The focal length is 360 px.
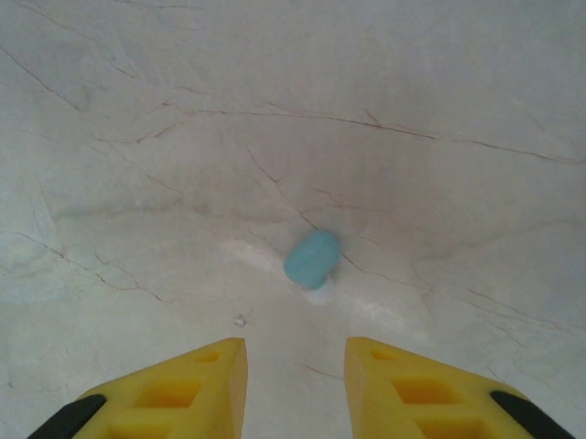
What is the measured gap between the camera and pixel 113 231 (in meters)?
0.15

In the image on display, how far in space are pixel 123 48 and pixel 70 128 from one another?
0.132 feet

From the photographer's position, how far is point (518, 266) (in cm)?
11.7

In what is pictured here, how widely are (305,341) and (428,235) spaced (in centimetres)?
6.4

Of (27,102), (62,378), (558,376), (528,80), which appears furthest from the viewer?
(62,378)

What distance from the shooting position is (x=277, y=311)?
14.4 centimetres

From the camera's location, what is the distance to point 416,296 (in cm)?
12.8

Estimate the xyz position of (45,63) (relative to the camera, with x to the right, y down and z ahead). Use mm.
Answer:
(-94, -61, 138)

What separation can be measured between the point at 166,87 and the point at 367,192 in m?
0.08

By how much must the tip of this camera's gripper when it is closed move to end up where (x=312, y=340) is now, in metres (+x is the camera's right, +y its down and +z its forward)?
(0.008, 0.013, 0.051)

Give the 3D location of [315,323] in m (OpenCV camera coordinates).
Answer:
(0.010, 0.040, 0.141)

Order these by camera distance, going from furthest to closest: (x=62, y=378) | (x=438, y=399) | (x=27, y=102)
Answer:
(x=62, y=378), (x=27, y=102), (x=438, y=399)

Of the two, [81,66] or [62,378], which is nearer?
[81,66]

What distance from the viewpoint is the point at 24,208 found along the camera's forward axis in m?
0.16

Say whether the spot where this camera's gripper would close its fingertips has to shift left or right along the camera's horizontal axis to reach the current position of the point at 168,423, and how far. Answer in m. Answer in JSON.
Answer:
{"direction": "left", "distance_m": 0.021}

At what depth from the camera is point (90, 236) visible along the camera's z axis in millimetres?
156

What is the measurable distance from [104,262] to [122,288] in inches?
0.55

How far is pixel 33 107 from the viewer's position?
0.14 metres

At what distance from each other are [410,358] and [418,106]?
75 mm

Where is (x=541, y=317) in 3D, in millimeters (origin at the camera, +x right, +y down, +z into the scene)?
(85, 33, 119)

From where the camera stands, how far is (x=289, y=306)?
0.465 feet

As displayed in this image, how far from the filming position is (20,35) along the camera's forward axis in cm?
13.7

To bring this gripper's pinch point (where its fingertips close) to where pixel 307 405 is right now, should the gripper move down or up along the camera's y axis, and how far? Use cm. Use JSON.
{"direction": "down", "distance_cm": 4.4}

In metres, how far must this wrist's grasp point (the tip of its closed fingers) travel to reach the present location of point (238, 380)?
0.02

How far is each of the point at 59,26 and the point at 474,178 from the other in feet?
0.51

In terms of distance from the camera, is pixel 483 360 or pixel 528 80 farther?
pixel 483 360

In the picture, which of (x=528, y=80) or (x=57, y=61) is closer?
(x=528, y=80)
